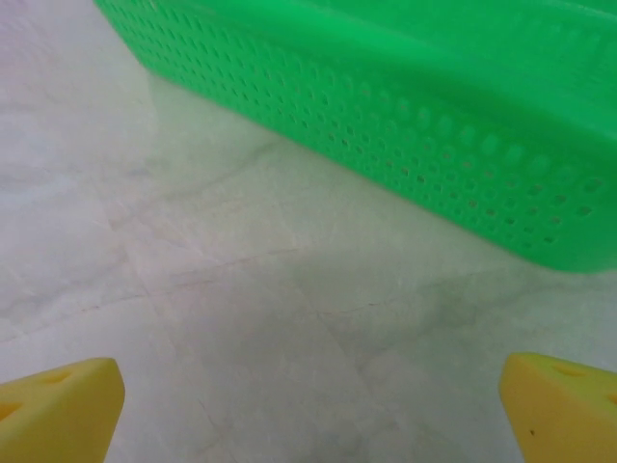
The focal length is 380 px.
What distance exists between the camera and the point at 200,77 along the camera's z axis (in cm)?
20.3

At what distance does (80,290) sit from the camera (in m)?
0.170

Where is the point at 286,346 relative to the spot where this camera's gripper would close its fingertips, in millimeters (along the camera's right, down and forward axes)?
(-8, 11, 59)

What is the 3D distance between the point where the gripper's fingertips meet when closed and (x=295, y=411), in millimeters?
56

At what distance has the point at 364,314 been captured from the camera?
0.158 meters

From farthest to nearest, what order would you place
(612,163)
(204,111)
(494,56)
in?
(494,56)
(204,111)
(612,163)

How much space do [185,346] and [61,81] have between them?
21.2 cm

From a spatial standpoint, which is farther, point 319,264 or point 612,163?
point 319,264

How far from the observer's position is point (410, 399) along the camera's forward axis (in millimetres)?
140

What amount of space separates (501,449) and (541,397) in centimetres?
6.7

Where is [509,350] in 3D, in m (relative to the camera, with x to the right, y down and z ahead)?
(0.080, 0.046, 0.147)

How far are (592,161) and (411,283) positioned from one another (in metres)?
0.084

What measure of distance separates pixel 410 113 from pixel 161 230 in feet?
0.416

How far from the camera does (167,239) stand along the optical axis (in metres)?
0.182

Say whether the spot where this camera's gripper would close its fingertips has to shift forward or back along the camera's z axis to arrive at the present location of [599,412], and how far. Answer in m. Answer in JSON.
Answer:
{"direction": "back", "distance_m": 0.029}

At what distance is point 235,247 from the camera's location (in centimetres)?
17.8

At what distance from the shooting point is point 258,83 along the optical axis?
17.0 centimetres

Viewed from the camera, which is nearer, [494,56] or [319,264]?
[319,264]

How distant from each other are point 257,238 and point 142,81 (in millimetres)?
149

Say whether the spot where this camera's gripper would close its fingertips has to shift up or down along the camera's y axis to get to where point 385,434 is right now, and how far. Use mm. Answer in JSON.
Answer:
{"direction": "down", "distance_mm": 37}

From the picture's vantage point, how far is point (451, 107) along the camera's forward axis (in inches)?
4.38

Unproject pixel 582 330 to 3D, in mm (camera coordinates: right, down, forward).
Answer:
(111, 39, 149)

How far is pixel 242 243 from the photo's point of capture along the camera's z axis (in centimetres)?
17.9

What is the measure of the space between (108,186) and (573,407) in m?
0.212

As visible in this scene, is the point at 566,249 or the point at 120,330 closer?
the point at 566,249

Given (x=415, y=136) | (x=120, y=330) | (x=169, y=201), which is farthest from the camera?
(x=169, y=201)

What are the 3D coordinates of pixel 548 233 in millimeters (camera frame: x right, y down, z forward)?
(88, 0, 135)
